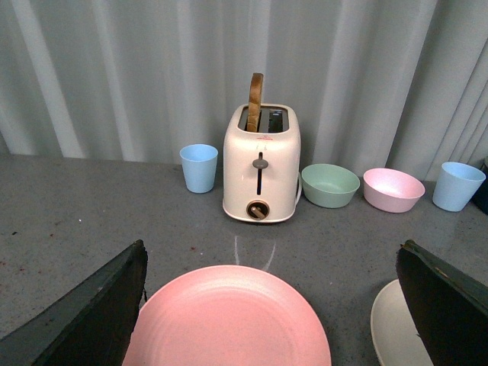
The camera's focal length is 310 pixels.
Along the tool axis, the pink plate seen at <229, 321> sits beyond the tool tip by 17.4 cm.
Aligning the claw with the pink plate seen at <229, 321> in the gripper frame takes 2.6 cm left and 27.4 cm down.
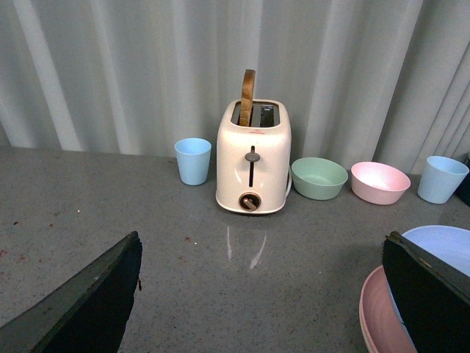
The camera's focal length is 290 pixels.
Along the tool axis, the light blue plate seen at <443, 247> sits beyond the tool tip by 23.2 cm.
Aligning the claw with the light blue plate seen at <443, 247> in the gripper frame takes 28.9 cm right and 21.8 cm down.
